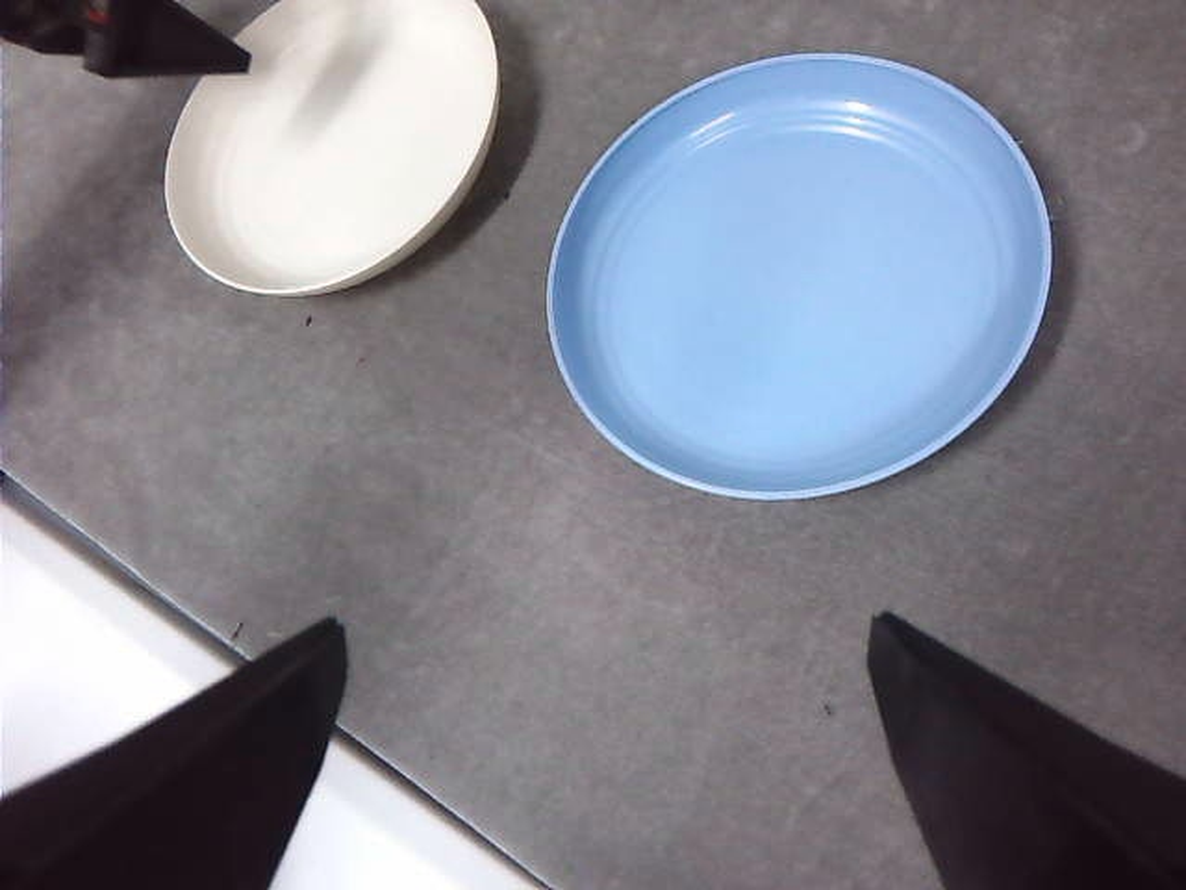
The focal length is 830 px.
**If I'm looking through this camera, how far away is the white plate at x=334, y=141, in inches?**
Around 18.1 in

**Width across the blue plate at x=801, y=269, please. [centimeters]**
Around 19.9 cm

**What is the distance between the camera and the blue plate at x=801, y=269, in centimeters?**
Around 35.9 cm

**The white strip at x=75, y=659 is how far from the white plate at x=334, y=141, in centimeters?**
Around 29.6 cm

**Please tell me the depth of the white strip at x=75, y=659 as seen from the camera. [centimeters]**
Around 40.9 cm

